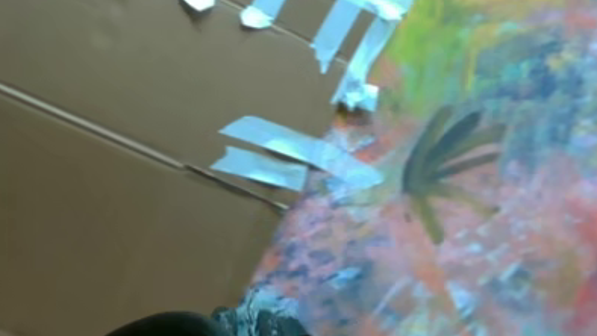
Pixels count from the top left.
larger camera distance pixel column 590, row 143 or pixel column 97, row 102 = pixel column 590, row 143
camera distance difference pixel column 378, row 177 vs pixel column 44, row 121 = 7 in
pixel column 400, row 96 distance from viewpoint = 38 in
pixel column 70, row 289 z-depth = 36 in
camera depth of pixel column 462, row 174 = 41 in
